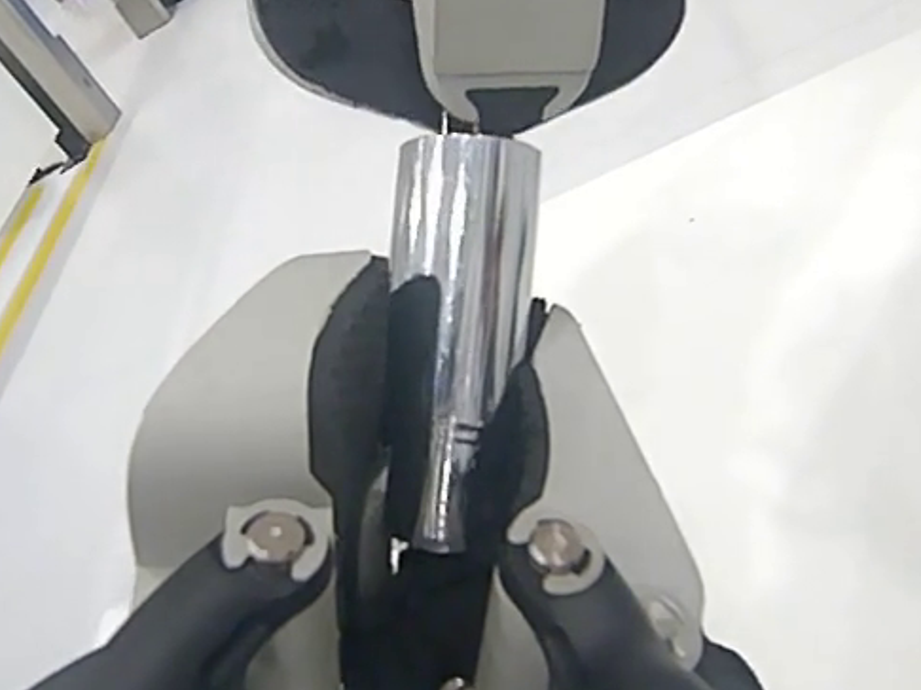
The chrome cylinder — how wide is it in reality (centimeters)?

approximately 1.6 centimeters

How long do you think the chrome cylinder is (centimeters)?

approximately 5.1 centimeters

